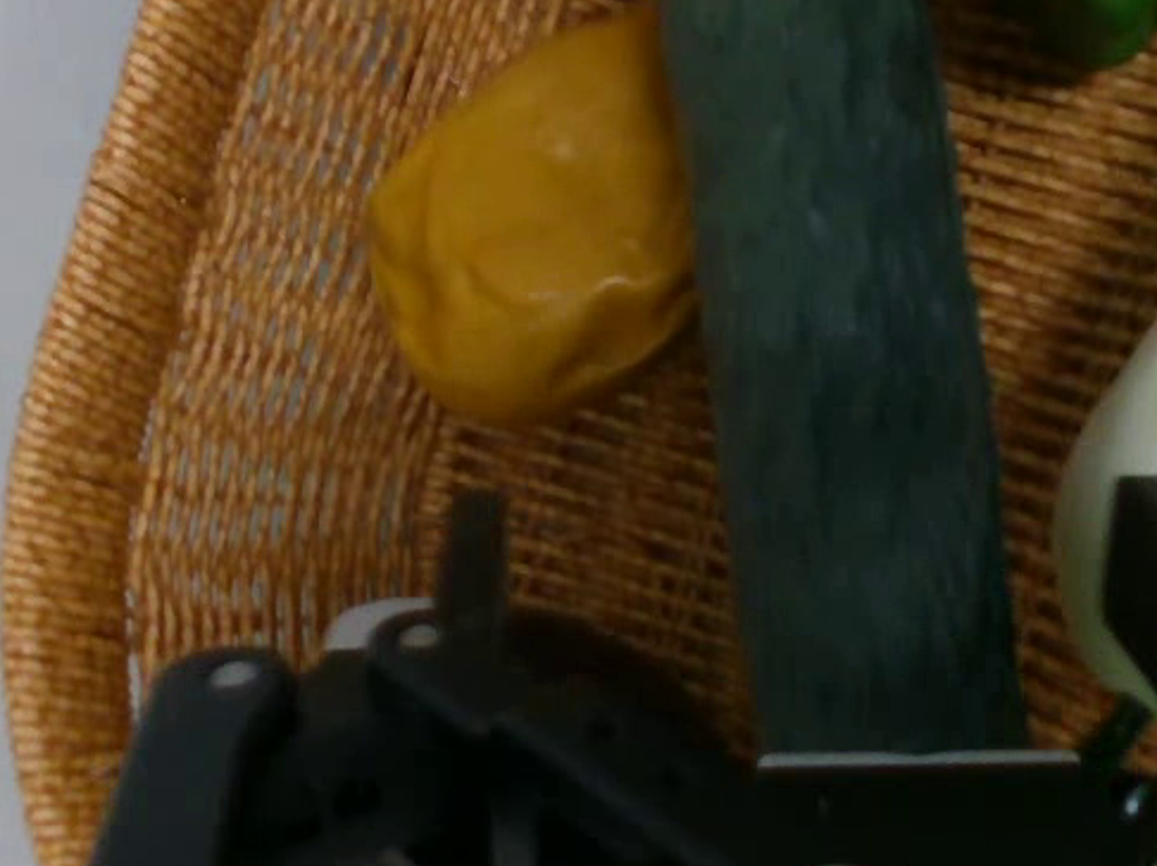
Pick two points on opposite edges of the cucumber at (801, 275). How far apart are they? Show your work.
Real size ≈ 3.5 cm
Edges: (702, 289), (964, 254)
Size in pixels = √((964 − 702)² + (289 − 254)²) = 264 px
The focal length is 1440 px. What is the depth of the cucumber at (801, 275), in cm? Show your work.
Distance = focal length × real size ÷ size in pixels = 1440 × 3.5 ÷ 264 = 19.1 cm
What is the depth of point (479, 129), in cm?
22.5
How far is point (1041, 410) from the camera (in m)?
0.25
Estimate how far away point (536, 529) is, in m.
0.29
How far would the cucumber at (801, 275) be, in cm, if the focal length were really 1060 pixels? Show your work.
Distance = focal length × real size ÷ size in pixels = 1060 × 3.5 ÷ 264 = 14.1 cm
